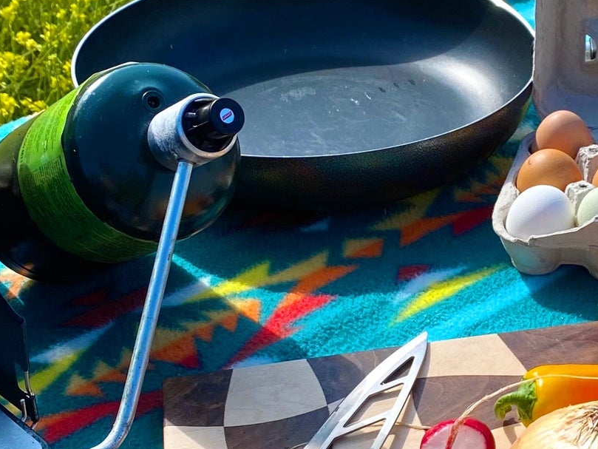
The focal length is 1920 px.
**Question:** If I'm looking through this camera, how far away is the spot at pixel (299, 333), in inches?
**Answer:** 42.5 in

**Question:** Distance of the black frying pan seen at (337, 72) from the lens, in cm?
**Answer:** 127.5 cm

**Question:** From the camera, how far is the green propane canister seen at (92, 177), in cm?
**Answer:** 97.6 cm

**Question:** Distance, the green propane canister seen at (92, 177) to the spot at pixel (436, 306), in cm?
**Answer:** 23.0 cm

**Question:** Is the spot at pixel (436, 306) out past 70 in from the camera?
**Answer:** no

